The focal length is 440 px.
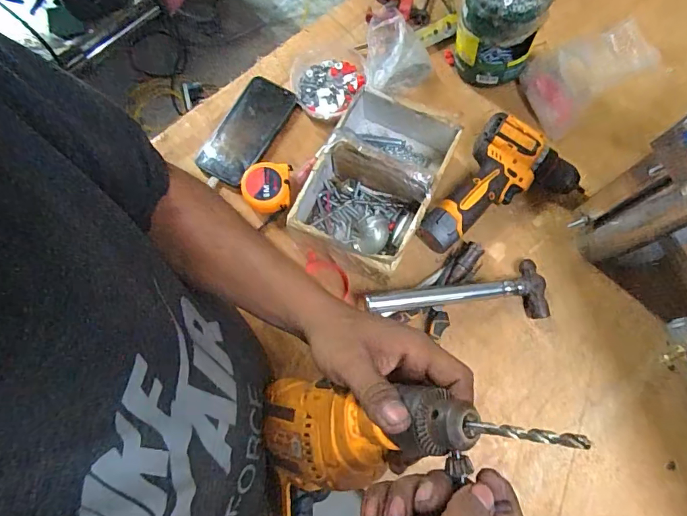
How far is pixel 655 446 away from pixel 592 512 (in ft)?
0.36

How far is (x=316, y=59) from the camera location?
0.65 metres

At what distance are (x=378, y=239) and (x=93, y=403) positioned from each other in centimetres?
39.3

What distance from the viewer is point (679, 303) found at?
0.59 meters

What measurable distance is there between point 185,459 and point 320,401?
0.10 meters

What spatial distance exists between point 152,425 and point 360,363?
0.13 meters

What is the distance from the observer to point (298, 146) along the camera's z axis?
0.64 meters

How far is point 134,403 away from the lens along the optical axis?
256mm

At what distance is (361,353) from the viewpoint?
286 mm

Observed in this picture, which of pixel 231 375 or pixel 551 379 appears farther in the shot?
pixel 551 379

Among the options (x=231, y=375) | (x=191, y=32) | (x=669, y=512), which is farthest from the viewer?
(x=191, y=32)

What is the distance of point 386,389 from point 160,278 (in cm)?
17.6

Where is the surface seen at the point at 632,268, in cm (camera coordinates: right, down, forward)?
(40.0, 1.5, 60.6)

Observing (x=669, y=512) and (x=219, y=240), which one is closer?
(x=219, y=240)

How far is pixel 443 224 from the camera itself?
0.55 meters

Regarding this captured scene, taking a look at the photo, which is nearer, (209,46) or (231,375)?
(231,375)

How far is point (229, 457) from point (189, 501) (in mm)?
52

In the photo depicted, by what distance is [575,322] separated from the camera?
57.4cm

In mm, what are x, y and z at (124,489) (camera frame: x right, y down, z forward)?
(-120, 127, 241)

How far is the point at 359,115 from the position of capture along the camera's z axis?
2.081ft

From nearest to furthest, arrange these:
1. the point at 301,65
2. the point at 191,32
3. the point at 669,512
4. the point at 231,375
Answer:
the point at 231,375 < the point at 669,512 < the point at 301,65 < the point at 191,32

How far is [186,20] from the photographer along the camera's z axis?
4.845ft

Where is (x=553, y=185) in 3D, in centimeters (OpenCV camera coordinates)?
(28.8, -10.0, 60.2)
